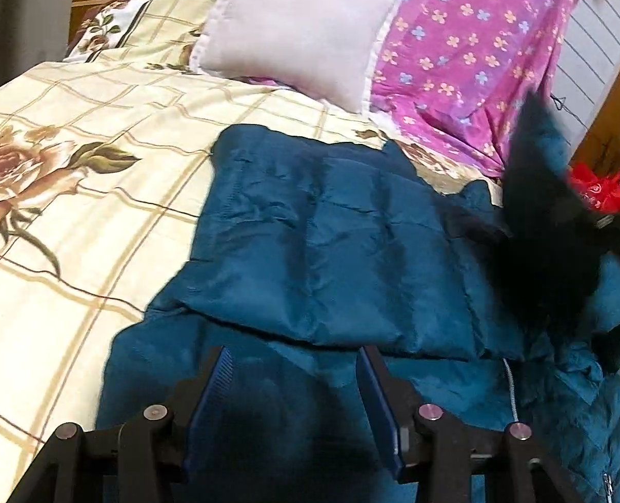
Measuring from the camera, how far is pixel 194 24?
0.578 m

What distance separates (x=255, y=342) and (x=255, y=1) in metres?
0.663

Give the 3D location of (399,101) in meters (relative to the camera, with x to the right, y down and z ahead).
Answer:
(0.267, -0.447, 0.837)

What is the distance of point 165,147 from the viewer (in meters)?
0.299

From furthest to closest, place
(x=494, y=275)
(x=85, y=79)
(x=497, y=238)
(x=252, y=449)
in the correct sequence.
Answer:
(x=85, y=79), (x=497, y=238), (x=494, y=275), (x=252, y=449)

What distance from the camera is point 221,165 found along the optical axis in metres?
0.223

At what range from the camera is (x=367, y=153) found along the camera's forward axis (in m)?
0.350

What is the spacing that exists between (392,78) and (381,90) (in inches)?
2.00

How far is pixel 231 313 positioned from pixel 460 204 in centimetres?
34.0

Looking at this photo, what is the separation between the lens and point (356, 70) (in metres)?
0.625

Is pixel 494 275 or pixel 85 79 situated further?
pixel 85 79

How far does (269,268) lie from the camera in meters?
0.171

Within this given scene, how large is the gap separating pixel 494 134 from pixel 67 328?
1.089 m

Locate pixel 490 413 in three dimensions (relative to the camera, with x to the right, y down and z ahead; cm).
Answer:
(12.6, 10.8, 16.9)

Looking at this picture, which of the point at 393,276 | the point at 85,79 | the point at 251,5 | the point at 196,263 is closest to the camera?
the point at 196,263

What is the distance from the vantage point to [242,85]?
0.498 m

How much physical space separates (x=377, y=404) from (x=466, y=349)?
0.432 ft

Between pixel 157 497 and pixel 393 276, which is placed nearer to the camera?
pixel 157 497

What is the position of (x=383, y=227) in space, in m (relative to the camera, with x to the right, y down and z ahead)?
(0.056, -0.019, 0.238)

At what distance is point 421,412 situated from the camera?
73 mm

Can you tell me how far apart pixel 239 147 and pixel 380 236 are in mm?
127

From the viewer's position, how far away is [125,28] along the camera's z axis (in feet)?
1.735

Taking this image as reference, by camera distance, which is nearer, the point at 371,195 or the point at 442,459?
the point at 442,459
